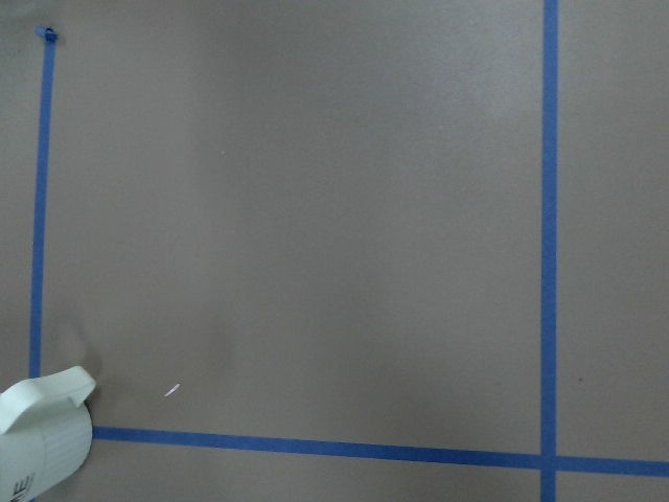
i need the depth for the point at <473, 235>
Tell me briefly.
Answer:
Close to 347 mm.
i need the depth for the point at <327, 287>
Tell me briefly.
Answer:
Close to 360 mm.
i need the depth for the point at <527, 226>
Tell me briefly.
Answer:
Close to 342 mm.
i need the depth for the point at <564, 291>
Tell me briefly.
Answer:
Close to 336 mm.
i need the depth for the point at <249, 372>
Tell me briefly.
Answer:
Close to 365 mm.
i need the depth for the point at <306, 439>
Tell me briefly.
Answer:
Close to 356 mm.
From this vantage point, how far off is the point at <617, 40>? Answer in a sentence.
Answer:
The depth is 341 mm.
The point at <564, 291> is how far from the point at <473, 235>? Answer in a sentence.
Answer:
It's about 73 mm.
